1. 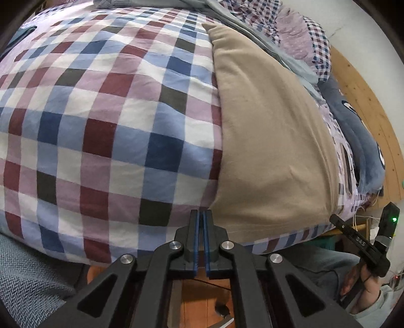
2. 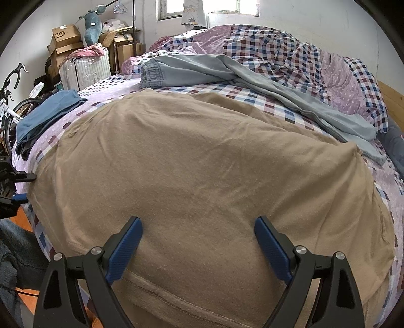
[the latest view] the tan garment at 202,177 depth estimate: 130mm.
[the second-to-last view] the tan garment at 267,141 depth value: 137mm.
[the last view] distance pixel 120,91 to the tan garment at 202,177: 489mm.
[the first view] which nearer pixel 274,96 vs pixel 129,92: Pixel 129,92.
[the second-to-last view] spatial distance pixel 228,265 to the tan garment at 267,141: 116mm.
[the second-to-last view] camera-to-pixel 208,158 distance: 117mm.
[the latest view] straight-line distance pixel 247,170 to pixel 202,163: 40mm.
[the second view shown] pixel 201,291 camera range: 80mm.
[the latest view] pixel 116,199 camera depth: 125mm.
